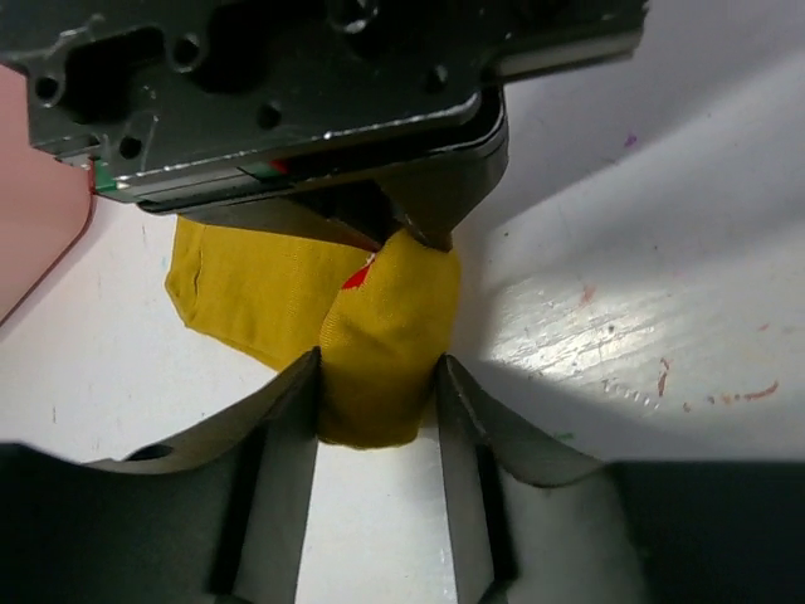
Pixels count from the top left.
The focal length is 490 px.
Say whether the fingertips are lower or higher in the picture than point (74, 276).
lower

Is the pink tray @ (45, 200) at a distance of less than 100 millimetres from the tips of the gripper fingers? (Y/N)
N

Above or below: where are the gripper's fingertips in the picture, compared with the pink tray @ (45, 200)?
below

